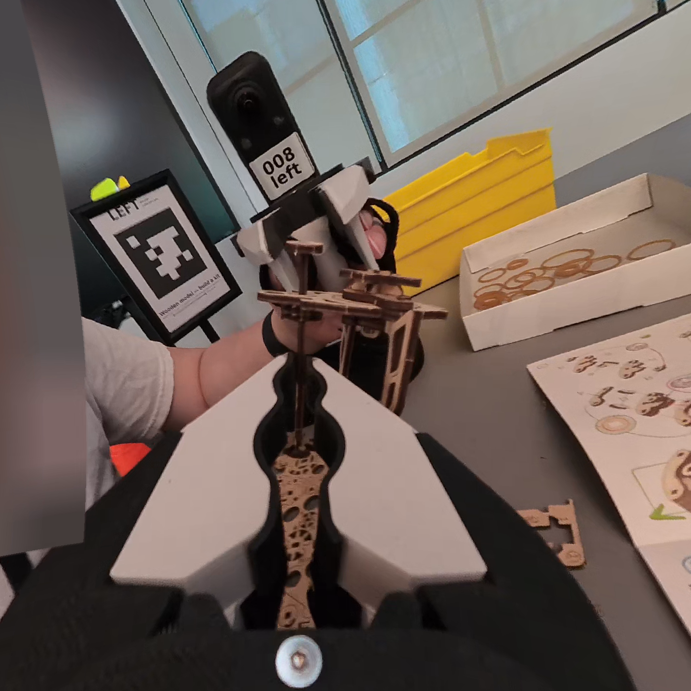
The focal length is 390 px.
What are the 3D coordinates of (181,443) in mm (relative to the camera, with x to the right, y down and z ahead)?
(-40, 24, 86)

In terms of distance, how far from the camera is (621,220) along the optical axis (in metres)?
0.432

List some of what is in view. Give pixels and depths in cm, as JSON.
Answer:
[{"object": "thin wooden stick", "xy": [301, 346], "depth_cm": 13.9}]

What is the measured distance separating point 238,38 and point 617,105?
7.354 ft

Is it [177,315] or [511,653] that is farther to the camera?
[177,315]

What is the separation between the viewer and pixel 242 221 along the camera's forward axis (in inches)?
108.32

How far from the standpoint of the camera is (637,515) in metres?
0.162

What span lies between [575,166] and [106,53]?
2.545 metres

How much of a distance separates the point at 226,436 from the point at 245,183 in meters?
2.925

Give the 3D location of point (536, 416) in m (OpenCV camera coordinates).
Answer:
(0.112, 0.045, 0.244)

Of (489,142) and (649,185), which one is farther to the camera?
(489,142)

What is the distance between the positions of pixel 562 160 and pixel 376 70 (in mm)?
1245

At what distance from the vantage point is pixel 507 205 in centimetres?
47.1

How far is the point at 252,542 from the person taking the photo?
0.210 ft

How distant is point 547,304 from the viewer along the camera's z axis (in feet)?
1.005

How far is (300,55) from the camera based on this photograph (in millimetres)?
2565

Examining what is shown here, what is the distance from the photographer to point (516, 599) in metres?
0.060
